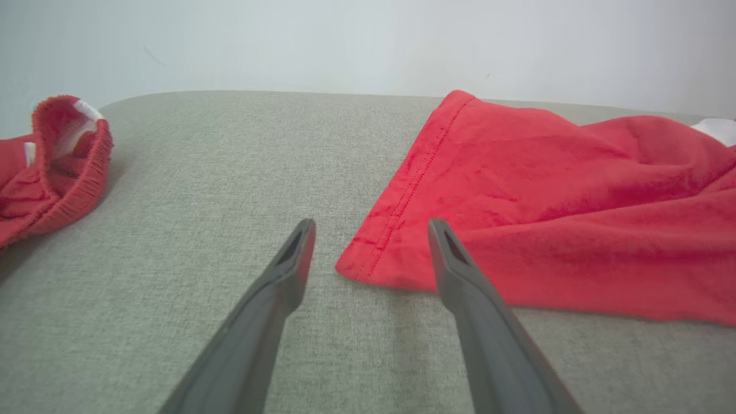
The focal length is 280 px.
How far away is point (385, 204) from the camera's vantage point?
17.7cm

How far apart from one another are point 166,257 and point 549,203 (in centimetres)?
24.5

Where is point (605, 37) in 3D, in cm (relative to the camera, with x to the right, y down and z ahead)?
(42.7, -33.1, 47.3)

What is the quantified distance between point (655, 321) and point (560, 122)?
0.16 meters

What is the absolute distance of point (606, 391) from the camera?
0.403 feet

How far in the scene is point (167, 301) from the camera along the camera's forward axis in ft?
0.47

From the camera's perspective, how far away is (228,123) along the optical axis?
27.8 cm

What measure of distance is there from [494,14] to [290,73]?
14.35 inches

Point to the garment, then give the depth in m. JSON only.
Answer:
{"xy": [546, 190], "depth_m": 0.194}

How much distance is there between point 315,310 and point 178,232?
0.348ft

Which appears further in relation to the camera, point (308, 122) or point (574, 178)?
point (308, 122)

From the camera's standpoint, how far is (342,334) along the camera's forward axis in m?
0.14

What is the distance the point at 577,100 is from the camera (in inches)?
21.51

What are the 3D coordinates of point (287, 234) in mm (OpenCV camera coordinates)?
(-52, 9, 175)

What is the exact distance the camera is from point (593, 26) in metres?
0.46

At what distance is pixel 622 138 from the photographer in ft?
0.78

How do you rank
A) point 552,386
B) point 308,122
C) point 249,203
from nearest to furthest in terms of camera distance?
1. point 552,386
2. point 249,203
3. point 308,122

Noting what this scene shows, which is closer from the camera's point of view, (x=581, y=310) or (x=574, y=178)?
(x=581, y=310)
